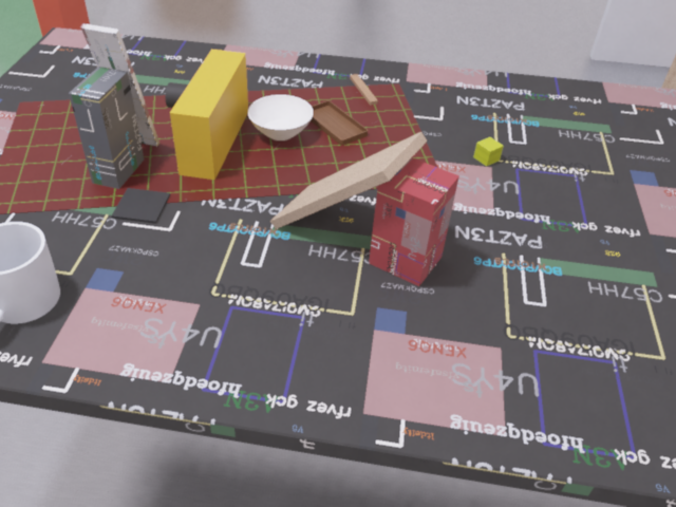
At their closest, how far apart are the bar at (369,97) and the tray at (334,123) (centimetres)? ~5.8cm
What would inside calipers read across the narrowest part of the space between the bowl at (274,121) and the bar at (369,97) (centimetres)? ~12.4cm
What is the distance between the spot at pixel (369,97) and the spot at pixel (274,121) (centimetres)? ~17.4cm
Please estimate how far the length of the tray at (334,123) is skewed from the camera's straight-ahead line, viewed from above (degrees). ~39°
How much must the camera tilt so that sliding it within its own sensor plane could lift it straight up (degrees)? ~43°
